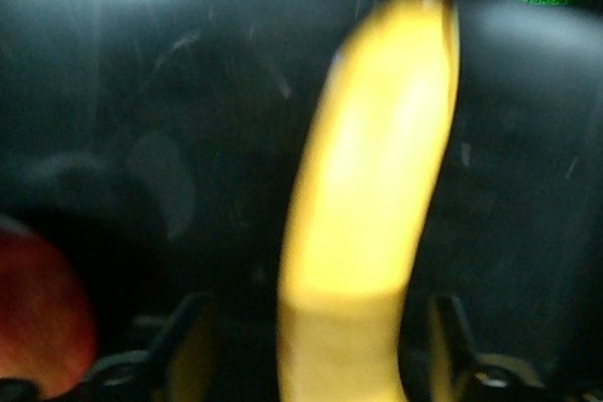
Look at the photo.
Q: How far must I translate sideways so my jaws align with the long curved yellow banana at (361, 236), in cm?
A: 1.2 centimetres to the right, more or less.
